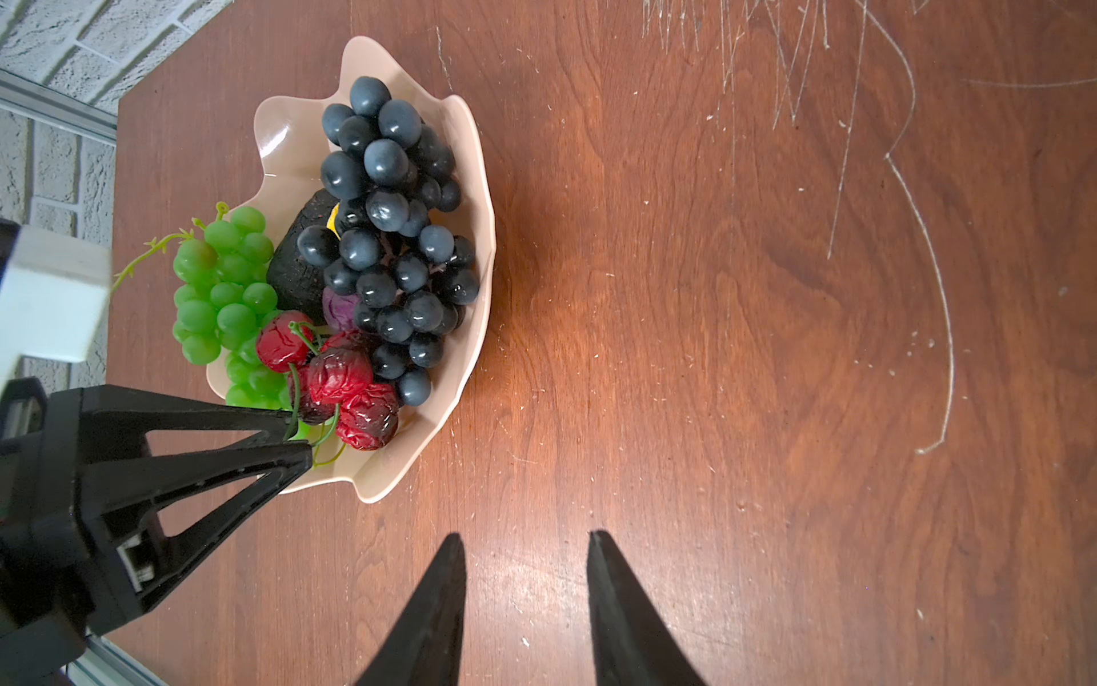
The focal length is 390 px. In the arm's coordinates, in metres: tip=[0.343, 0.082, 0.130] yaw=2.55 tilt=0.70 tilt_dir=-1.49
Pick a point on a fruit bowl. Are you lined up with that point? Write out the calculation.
Fruit bowl: pixel (291, 141)
Where the gripper would land if lowered vertically: (631, 449)
Gap right in the image ≈ -0.223 m
Gap up in the image ≈ 0.191 m
Image right, in the arm's axes = (cos(yaw), sin(yaw)) = (cos(2.55), sin(2.55)) = (-0.830, 0.558)
Image up, in the arm's axes = (-sin(yaw), cos(yaw)) = (-0.558, -0.830)
Move = gap right × image right + gap up × image up = -0.223 × (-0.830, 0.558) + 0.191 × (-0.558, -0.830) = (0.079, -0.283) m
Goal = tip + move = (0.343, 0.082) + (0.079, -0.283) = (0.422, -0.201) m
Length of the move = √(0.079² + (-0.283)²) = 0.294 m
Lined up (within 0.02 m)? 0.294 ≥ 0.02, so no
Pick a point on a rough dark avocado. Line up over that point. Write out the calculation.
Rough dark avocado: pixel (295, 279)
Where the gripper would land if lowered vertically: (631, 449)
Gap right in the image ≈ -0.198 m
Gap up in the image ≈ 0.094 m
Image right, in the arm's axes = (cos(yaw), sin(yaw)) = (cos(2.55), sin(2.55)) = (-0.830, 0.558)
Image up, in the arm's axes = (-sin(yaw), cos(yaw)) = (-0.558, -0.830)
Move = gap right × image right + gap up × image up = -0.198 × (-0.830, 0.558) + 0.094 × (-0.558, -0.830) = (0.112, -0.189) m
Goal = tip + move = (0.343, 0.082) + (0.112, -0.189) = (0.455, -0.107) m
Length of the move = √(0.112² + (-0.189)²) = 0.220 m
Lined up before moving (within 0.02 m)? 0.220 ≥ 0.02, so no
